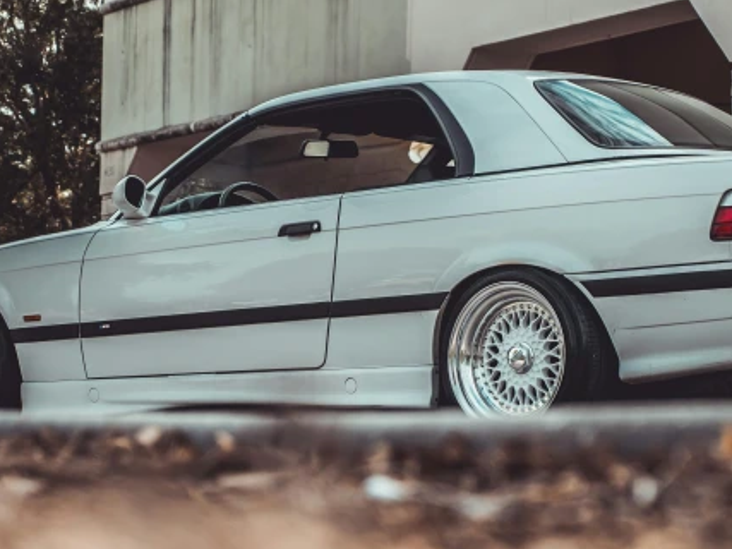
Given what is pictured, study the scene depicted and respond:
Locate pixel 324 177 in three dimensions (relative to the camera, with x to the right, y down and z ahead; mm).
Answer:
(-410, -968, 17276)

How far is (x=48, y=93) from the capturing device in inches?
1012

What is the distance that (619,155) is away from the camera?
609cm

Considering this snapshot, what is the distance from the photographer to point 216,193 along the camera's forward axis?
780 cm

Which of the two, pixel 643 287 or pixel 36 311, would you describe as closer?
pixel 643 287

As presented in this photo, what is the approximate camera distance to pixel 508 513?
49.1 inches

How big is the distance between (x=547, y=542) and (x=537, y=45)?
12.0m

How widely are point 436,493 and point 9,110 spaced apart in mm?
25426

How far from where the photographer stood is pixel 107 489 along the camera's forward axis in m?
1.35

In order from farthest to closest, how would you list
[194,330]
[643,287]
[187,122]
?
[187,122], [194,330], [643,287]

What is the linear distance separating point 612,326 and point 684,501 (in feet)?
15.0

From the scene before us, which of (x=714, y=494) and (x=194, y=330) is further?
(x=194, y=330)

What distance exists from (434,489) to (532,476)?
0.11 metres

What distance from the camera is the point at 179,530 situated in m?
1.12

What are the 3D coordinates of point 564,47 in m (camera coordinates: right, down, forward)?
(1.47, -1.68, 12.70)

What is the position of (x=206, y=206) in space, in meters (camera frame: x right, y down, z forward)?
(-0.71, -0.30, 7.69)

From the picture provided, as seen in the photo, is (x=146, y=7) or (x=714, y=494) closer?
(x=714, y=494)

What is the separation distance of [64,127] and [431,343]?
20201 mm

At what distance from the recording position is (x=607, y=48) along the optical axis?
48.9ft

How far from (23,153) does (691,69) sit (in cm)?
1357

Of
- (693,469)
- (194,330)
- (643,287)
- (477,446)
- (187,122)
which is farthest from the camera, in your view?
(187,122)

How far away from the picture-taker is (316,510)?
1.24m

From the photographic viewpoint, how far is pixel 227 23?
16.8 meters
